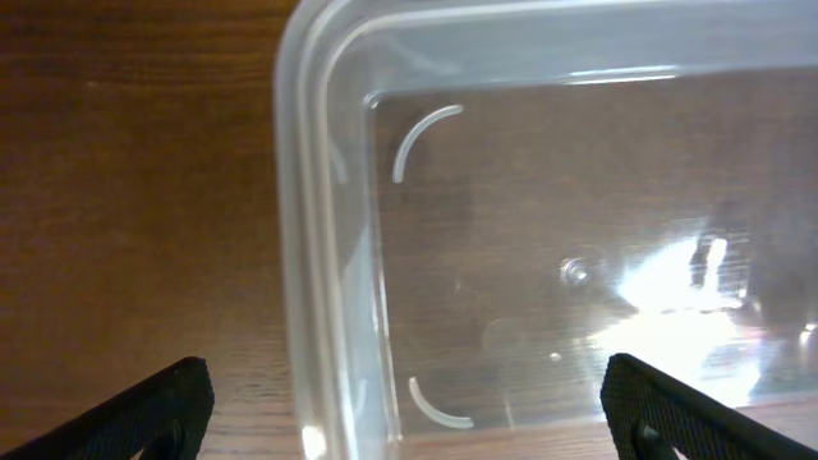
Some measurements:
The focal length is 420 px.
The separation between the fingertips and the container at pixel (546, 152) measures 11.6 centimeters.
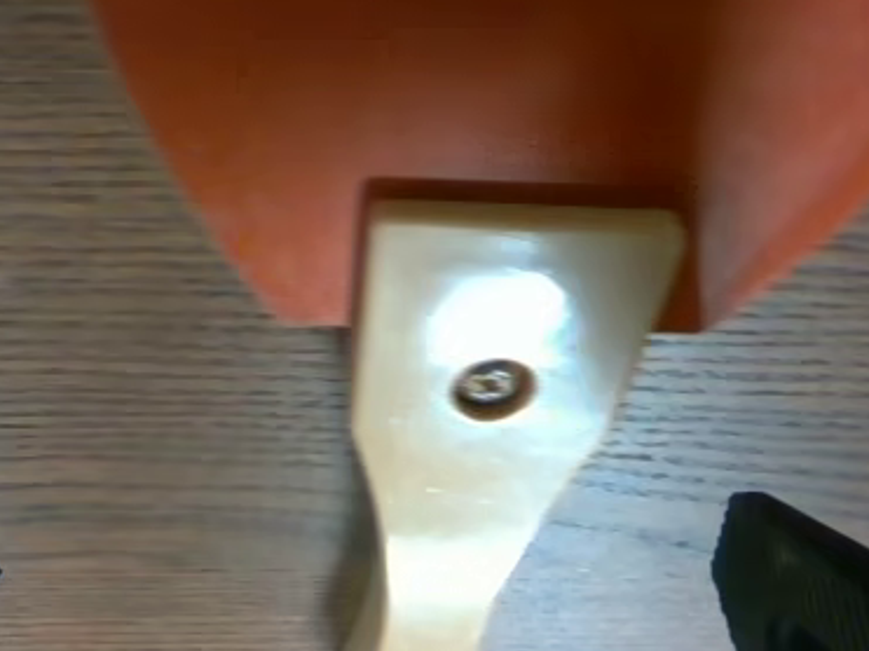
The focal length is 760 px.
The separation between the fingertips and the wooden handle measures 3.7 centimeters.
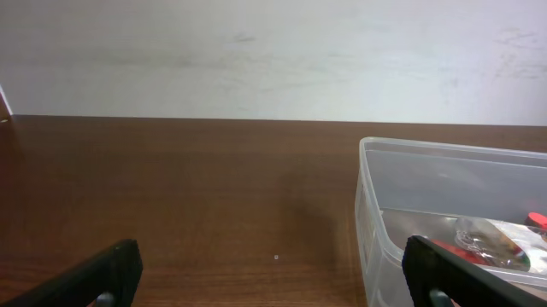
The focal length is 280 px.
The separation between the fingertips and the container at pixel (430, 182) measures 31.7 centimeters.
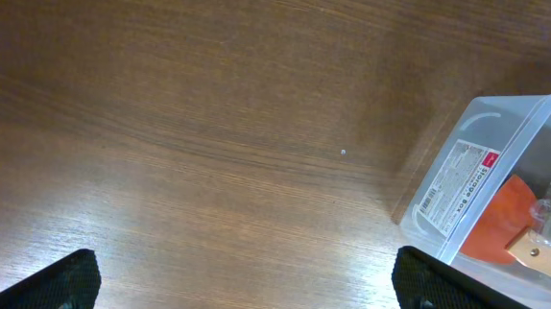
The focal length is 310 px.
The separation between the fingertips and the container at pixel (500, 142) measures 25.4 centimeters.
